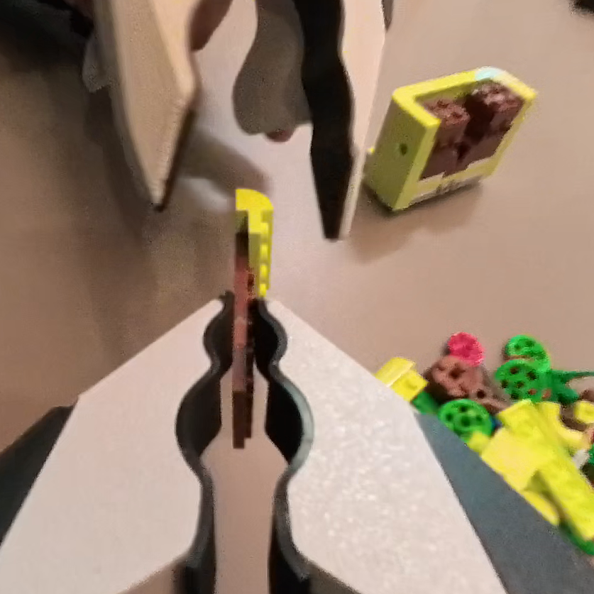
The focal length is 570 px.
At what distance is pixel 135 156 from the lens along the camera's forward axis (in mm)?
132

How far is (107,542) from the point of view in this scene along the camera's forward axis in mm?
68

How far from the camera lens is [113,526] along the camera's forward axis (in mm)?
70

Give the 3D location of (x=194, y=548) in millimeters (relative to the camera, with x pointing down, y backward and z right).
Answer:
(32, -68, -13)

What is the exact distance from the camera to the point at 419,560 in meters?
0.069

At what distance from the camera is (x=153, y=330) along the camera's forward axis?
0.194 metres

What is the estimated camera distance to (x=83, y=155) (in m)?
0.224

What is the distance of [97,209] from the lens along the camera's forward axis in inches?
8.38

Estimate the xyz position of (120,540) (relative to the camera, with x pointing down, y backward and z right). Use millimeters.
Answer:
(31, -68, -23)

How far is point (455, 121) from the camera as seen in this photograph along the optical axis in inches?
9.28

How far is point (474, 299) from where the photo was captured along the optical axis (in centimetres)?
25.0

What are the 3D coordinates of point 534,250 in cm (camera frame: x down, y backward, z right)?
(-1.9, -27.8, 10.7)
